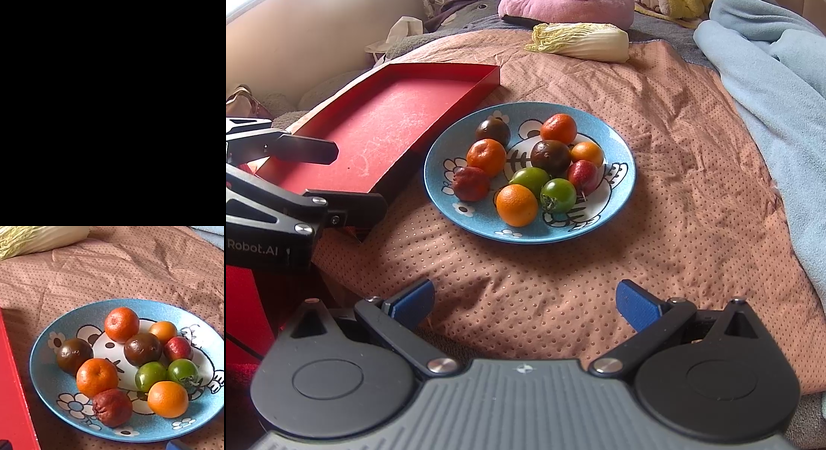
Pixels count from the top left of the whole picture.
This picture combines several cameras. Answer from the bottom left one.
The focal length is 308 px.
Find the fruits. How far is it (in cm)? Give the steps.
Position in the image: (143, 349)
Edges: (124, 355), (160, 342)
Size in pixels = √((160 − 124)² + (355 − 342)²) = 38 px
Physical size ≈ 3.8 cm
Distance = focal length × physical size / size in pixels = 308 × 3.8 / 38 = 30.8 cm
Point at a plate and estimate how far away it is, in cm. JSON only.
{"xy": [44, 385], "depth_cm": 28.2}
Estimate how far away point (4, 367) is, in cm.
32.5
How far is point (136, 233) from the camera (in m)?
0.53
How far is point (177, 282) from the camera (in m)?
0.44
